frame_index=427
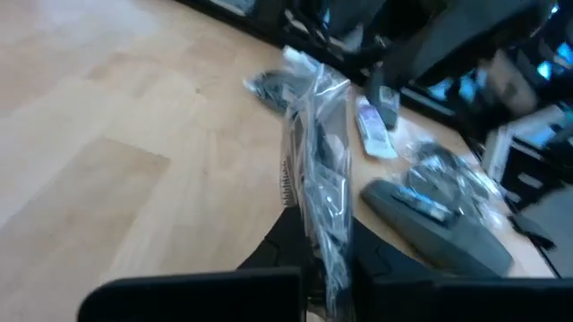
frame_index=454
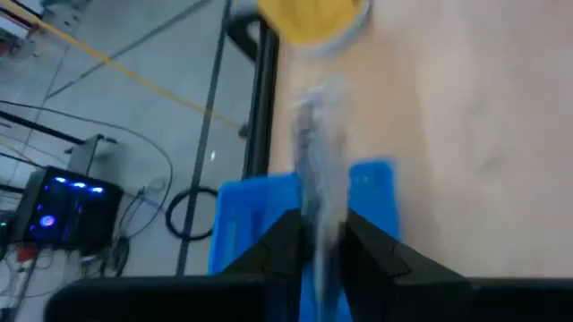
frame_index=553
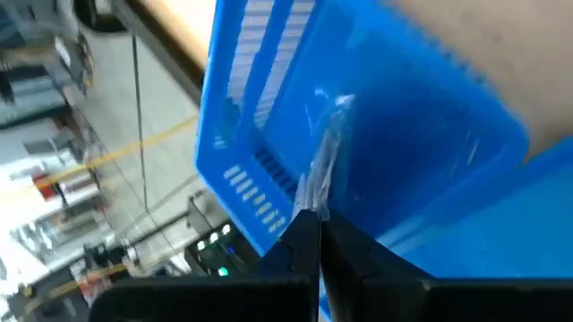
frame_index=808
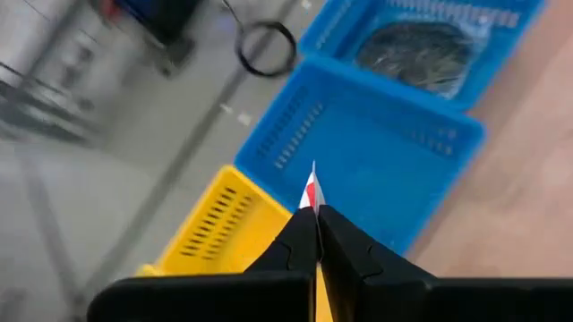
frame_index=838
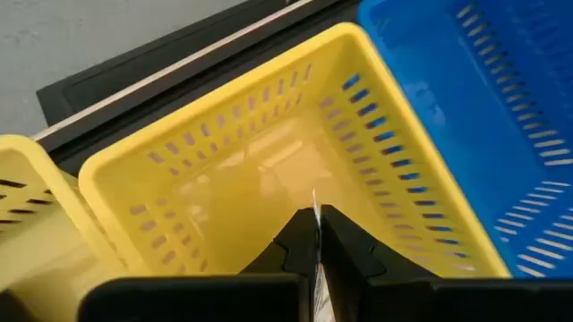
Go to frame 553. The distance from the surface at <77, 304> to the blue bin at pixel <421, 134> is 256.7 cm.
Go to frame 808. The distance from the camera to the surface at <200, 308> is 3.7 cm.
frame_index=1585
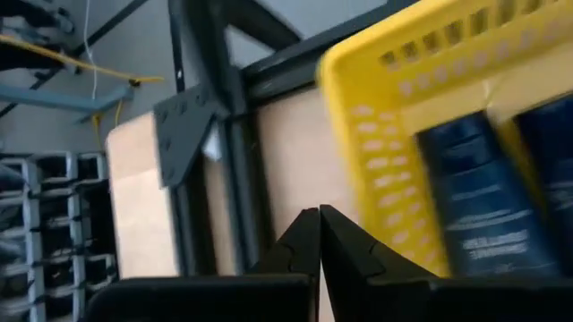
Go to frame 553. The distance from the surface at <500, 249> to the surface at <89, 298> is 257.5 cm.
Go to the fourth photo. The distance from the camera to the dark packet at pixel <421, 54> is 25.6 cm.
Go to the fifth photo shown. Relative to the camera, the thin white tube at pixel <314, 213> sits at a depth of 9.8 cm.
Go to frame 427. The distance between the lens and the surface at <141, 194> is 16.6 cm.
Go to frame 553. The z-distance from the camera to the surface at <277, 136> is 19.9 cm.
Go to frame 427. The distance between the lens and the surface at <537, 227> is 32.9 cm.
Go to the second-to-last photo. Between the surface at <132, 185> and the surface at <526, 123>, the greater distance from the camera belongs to the surface at <526, 123>.
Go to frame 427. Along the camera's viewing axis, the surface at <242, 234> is 17.5 cm out.
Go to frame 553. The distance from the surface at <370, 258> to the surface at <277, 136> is 14.2 cm.
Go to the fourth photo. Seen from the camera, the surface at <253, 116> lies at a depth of 141.6 cm.
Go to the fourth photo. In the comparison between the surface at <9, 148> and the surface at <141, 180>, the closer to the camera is the surface at <141, 180>.
